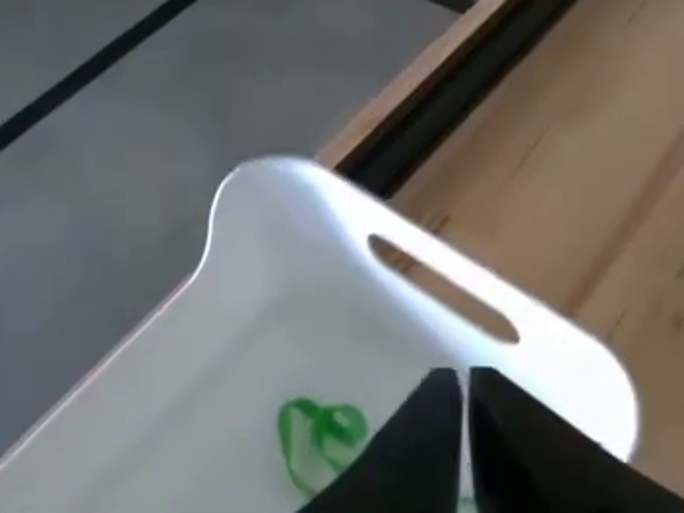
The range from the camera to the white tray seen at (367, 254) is 202 mm.
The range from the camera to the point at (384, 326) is 232 mm.
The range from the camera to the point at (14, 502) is 196 mm.
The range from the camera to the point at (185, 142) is 1505 mm.
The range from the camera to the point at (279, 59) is 1607 mm.
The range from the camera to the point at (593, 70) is 305 mm.
